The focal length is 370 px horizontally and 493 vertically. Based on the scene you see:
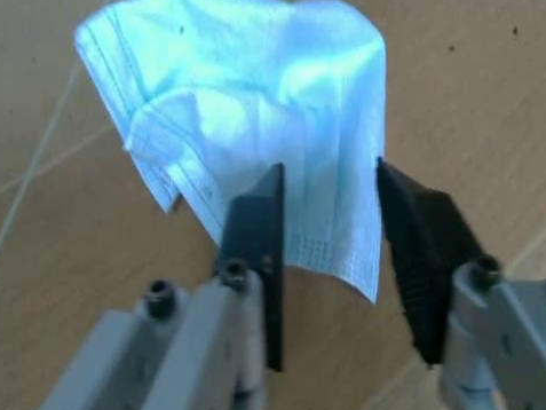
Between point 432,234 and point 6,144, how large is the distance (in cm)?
19.8

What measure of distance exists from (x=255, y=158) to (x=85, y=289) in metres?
0.08

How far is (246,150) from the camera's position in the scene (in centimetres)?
15.5

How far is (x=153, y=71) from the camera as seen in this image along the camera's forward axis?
0.16 metres

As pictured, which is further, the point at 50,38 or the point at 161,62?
the point at 50,38

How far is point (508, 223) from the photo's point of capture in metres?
0.16

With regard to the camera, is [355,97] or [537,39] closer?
[355,97]

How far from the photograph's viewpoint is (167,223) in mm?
168

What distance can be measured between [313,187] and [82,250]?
0.10 meters

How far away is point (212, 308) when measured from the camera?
79 mm

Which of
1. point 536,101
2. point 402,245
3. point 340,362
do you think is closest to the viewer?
point 402,245

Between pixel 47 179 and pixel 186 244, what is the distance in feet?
0.24

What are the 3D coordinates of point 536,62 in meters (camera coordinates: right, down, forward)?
(0.138, -0.056, 0.183)

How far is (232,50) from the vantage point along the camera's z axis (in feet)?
0.53

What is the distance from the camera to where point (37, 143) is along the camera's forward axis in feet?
0.61

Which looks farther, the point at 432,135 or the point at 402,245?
the point at 432,135

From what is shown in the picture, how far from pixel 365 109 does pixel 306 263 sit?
0.182 feet

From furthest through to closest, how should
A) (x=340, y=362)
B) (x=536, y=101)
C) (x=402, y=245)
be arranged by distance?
(x=536, y=101) > (x=340, y=362) > (x=402, y=245)

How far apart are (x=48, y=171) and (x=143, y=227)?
0.06 m

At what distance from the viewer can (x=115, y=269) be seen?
0.16 m

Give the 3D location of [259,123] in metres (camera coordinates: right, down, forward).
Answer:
(-0.005, -0.026, 0.154)

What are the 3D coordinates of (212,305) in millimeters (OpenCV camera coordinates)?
(-13, 16, 80)

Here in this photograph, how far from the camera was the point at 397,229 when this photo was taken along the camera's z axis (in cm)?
11.8
